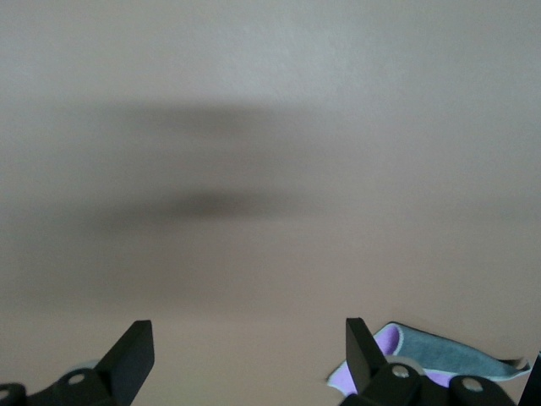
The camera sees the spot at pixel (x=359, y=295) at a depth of 47.0 cm.
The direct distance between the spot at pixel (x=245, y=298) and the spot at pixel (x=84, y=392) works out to 37.6 cm.
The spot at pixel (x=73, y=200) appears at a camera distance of 40.7 cm.
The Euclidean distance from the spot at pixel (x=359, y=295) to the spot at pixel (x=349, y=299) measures 1.6 cm.
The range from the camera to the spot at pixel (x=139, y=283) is 45.1 cm.
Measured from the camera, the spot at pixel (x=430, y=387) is 10.2 cm away.
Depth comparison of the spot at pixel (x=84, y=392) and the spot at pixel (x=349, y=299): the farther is the spot at pixel (x=349, y=299).
